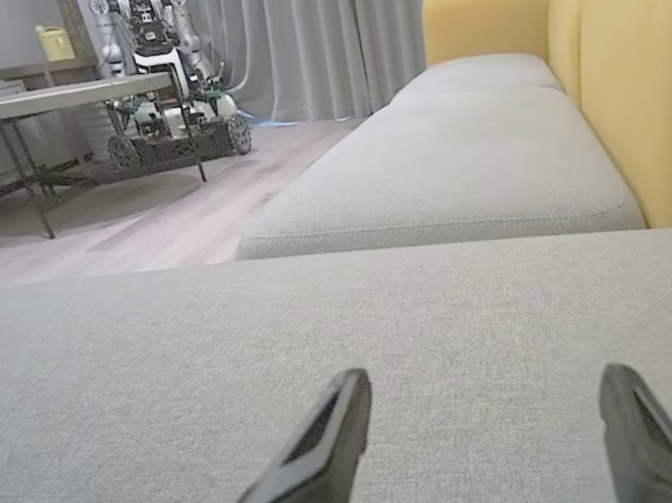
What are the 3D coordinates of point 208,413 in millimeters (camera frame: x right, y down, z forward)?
(-73, 95, 349)

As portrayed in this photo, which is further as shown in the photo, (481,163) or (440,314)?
(481,163)

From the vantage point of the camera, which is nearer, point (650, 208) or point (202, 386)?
point (202, 386)

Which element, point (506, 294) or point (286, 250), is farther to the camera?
point (286, 250)

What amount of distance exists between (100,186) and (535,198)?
109.24 inches

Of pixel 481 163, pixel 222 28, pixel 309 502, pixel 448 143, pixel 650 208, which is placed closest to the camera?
pixel 309 502

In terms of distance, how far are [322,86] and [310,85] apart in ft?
0.255

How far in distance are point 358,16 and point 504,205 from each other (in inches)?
138.02

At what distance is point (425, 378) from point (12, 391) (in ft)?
0.936

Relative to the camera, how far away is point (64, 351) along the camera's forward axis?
0.471 m

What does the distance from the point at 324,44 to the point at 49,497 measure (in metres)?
4.015

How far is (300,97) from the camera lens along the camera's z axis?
4245 mm

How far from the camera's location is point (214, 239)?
205.3cm

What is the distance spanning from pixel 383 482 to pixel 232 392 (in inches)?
5.12

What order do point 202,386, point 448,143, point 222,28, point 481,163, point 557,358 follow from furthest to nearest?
point 222,28 → point 448,143 → point 481,163 → point 202,386 → point 557,358

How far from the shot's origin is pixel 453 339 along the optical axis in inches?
14.19

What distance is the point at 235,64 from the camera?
14.068ft

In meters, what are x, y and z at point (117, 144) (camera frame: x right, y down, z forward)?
(-1.058, -0.518, 3.296)

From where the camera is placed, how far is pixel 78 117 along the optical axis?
370.5 cm

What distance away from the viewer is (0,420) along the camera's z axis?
0.400m

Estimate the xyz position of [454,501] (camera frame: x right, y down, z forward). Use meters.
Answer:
(0.051, 0.113, 0.245)

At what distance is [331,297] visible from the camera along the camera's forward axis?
462 mm

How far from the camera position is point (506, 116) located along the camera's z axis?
3.778ft
